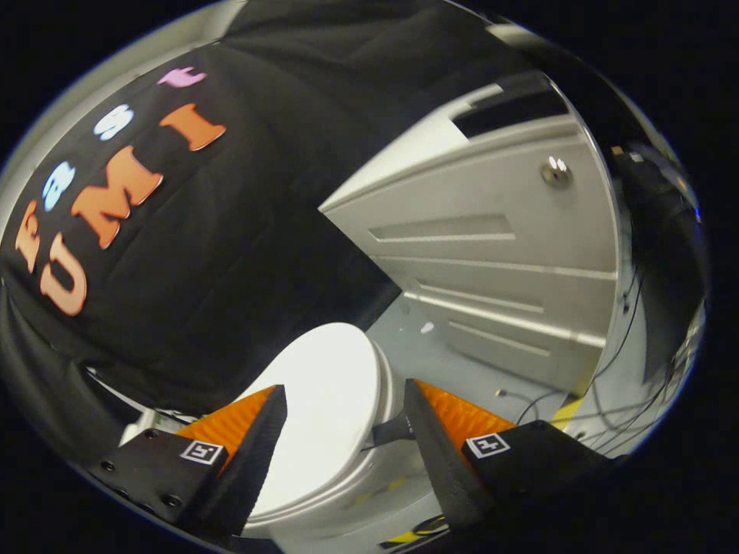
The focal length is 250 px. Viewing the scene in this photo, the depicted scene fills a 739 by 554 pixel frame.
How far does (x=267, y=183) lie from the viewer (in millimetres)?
624

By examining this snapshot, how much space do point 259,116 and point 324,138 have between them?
0.225 metres

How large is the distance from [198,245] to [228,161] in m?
0.289

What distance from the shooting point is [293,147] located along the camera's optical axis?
629mm

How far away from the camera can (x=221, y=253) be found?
60.4 cm

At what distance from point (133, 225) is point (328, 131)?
2.189 ft

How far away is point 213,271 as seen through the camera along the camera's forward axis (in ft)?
1.979

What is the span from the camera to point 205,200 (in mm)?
553

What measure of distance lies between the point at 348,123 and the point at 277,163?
288 mm

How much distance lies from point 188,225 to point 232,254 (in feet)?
0.543

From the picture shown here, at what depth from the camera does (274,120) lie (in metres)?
0.581

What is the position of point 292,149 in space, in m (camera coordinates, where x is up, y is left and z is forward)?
(0.435, 0.214, 0.631)

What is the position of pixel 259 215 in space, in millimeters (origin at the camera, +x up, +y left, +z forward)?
(201, 299, 634)

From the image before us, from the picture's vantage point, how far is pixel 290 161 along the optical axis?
2.091 ft

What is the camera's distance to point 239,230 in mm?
615

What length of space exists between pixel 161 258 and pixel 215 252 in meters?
0.171

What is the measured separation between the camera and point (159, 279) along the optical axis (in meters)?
0.527

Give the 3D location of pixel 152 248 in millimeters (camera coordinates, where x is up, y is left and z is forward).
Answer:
(99, 591, 503)
